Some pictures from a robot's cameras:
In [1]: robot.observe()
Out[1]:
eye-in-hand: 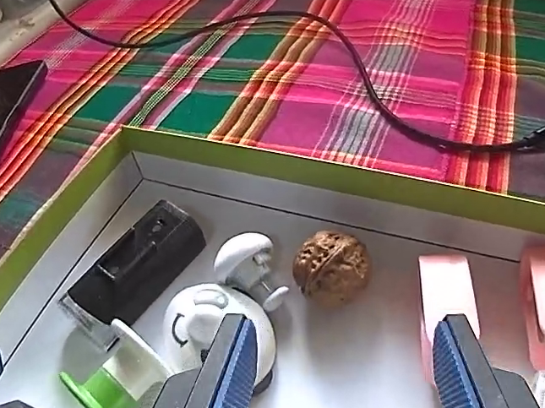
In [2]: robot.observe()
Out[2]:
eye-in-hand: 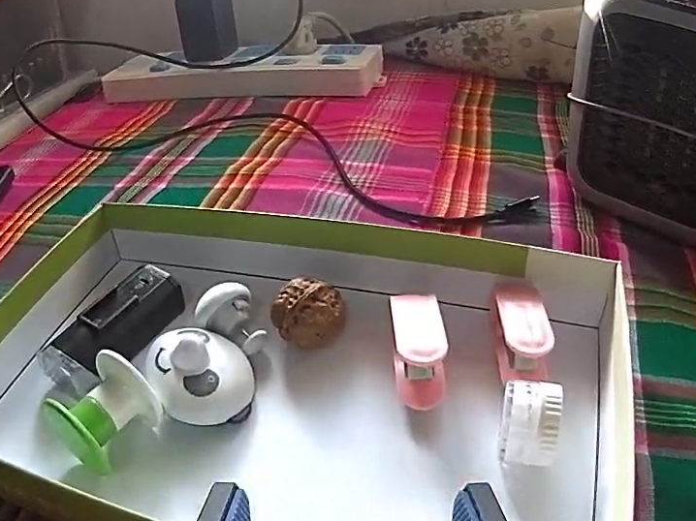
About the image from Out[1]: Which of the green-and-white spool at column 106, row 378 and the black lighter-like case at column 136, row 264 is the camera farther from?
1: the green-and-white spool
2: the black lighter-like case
2
